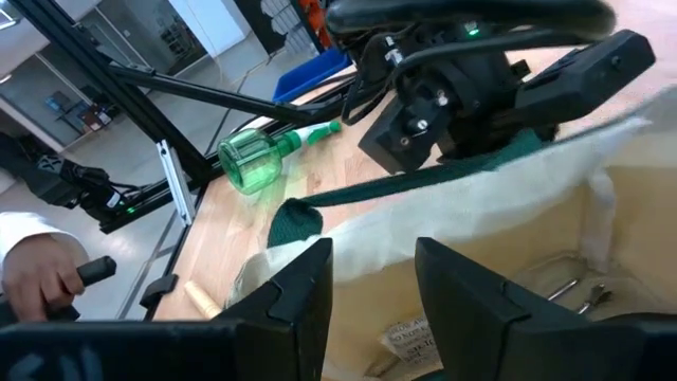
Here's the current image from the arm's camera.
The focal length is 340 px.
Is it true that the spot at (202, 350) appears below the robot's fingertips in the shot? yes
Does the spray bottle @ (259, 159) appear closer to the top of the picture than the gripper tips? yes
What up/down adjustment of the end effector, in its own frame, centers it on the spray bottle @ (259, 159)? 7 centimetres down
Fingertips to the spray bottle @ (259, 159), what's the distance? 39 centimetres
